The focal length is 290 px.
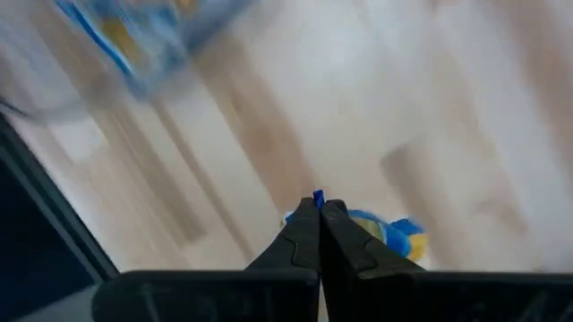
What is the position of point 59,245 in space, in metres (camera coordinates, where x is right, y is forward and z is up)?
(-0.174, 0.219, -0.062)

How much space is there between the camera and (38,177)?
21.0 cm

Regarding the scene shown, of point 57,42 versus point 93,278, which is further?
point 93,278

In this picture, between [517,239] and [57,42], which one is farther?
[517,239]

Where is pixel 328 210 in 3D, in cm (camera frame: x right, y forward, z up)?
(1.3, 9.2, -1.5)

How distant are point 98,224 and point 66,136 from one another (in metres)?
0.069

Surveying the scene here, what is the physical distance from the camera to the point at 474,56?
0.648 ft

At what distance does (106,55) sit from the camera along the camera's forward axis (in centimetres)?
19.5

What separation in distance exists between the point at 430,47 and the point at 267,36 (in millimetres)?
111

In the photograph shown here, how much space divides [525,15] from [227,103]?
0.210 metres

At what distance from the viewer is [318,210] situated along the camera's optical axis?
0.093m

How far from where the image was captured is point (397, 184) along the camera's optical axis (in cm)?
21.3

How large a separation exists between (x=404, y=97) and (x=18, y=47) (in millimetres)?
263

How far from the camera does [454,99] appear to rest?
0.664ft

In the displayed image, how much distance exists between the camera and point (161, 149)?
20.7 centimetres

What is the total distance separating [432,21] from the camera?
0.193 m

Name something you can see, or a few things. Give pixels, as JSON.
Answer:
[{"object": "blue-and-yellow flat plastic ramen packet", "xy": [380, 230]}]
